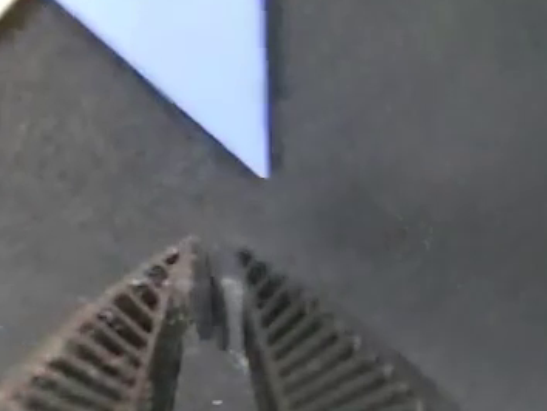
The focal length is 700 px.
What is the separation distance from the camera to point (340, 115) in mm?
171

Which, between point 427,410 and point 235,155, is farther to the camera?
point 235,155

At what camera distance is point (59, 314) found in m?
0.177

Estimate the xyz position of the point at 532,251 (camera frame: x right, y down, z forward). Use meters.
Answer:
(0.071, 0.012, 0.195)

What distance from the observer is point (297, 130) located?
0.171 m

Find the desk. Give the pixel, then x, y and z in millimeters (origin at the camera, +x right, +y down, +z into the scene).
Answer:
(519, 39), at (61, -41, 173)

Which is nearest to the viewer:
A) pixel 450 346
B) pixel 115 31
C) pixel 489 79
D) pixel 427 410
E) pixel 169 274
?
pixel 427 410

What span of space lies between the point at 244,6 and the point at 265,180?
0.141 ft

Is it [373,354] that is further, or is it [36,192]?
[36,192]

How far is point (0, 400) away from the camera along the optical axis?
0.089m

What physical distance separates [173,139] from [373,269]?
6.4 cm

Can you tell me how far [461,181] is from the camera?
0.184 meters

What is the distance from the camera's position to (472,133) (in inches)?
7.07

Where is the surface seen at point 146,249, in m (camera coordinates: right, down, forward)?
(-0.032, 0.011, 0.175)

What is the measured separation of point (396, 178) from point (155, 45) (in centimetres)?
7.0

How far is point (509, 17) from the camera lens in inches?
6.70

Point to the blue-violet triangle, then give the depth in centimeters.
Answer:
[197,56], 15.5 centimeters

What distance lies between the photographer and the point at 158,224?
0.567ft

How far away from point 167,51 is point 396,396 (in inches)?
3.67
